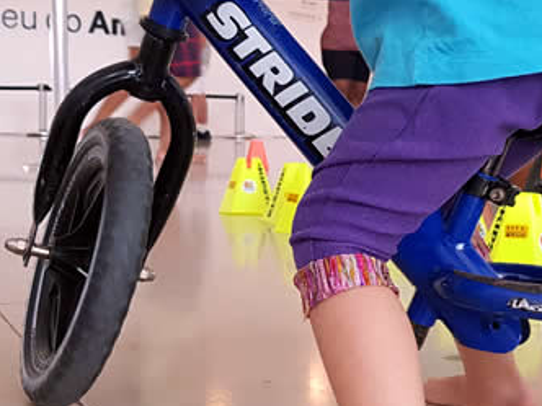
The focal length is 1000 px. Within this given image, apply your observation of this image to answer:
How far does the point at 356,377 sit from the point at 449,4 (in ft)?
1.31

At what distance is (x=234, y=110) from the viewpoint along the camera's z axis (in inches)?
415

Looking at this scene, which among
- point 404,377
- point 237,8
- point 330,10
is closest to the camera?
point 404,377

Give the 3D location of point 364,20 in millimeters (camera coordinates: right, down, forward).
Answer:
(106, -206, 1123)

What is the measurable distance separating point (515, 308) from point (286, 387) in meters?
0.51

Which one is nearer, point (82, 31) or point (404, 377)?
point (404, 377)

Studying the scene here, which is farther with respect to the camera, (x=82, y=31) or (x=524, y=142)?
(x=82, y=31)

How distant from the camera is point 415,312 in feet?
4.26

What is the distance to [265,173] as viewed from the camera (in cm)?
381

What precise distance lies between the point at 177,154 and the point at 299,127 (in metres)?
0.27

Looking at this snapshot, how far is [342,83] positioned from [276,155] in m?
1.76

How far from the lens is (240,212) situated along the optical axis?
12.1 ft

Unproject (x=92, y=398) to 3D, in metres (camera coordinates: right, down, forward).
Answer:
(-0.26, 0.29, 1.52)

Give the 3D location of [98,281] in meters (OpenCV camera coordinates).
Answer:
(-0.22, 0.10, 1.32)

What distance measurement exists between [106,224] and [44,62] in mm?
8734

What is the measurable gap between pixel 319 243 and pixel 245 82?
0.39 m

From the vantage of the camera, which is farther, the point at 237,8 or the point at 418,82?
the point at 237,8

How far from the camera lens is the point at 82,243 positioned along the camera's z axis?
1547 mm

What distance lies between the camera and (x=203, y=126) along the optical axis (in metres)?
8.63

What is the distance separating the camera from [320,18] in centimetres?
1100

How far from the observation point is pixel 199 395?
152 centimetres

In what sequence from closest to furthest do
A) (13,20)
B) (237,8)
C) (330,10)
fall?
(237,8)
(330,10)
(13,20)

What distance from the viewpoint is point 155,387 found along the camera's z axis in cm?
156
